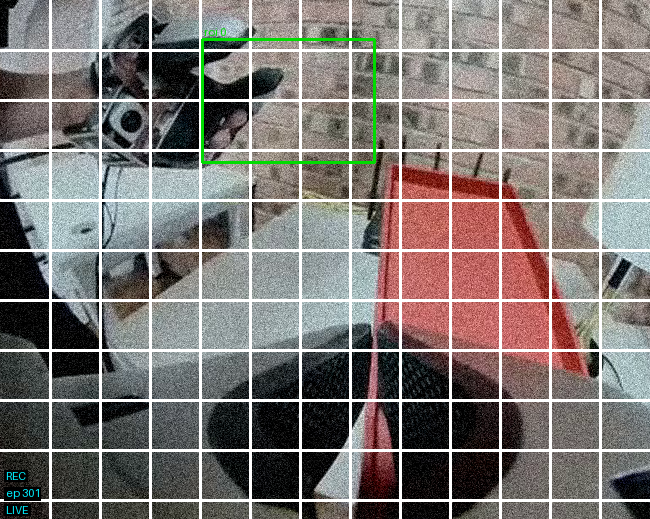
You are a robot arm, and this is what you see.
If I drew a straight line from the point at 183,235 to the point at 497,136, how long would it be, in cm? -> About 145.7 cm
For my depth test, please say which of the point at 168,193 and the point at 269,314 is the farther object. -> The point at 168,193
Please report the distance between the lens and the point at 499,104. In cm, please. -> About 44.5 cm
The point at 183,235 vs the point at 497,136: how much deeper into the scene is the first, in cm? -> About 83.1 cm
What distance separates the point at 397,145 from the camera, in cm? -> About 61.8 cm
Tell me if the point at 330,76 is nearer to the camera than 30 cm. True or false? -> False
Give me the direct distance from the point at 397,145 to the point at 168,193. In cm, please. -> About 68.0 cm
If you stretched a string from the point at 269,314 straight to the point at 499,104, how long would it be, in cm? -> About 68.0 cm
